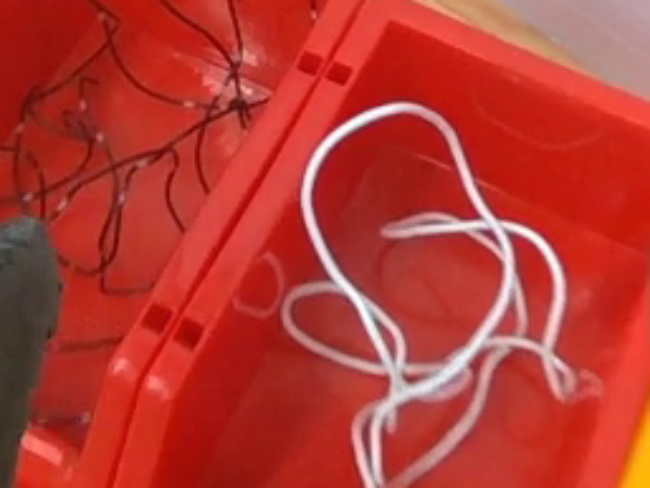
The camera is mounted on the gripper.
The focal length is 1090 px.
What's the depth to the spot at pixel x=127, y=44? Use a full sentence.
The spot at pixel x=127, y=44 lies at roughly 41.2 centimetres from the camera.
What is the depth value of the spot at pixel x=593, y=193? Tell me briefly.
The depth of the spot at pixel x=593, y=193 is 36.1 centimetres.
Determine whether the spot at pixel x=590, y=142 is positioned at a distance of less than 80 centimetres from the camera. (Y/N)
Y
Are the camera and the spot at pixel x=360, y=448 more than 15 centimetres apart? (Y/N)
Y
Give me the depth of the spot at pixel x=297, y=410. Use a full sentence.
The distance between the lens and the spot at pixel x=297, y=410 is 36.1 centimetres.
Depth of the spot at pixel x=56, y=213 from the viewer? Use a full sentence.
The image puts the spot at pixel x=56, y=213 at a depth of 38.6 centimetres.
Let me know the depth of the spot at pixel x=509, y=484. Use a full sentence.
The camera's distance to the spot at pixel x=509, y=484 comes out to 35.3 centimetres.
